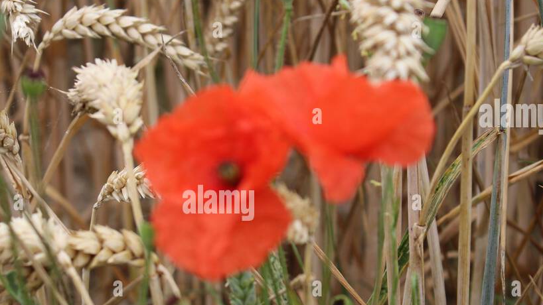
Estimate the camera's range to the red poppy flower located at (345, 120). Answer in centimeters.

34.5 centimeters.

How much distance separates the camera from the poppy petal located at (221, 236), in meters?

0.358 meters.

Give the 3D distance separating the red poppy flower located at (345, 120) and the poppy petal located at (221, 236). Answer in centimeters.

6.1 centimeters.

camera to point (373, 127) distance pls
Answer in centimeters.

34.8 centimeters.

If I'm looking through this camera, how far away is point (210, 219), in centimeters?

36.4 centimeters.

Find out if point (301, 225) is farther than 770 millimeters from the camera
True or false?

False.

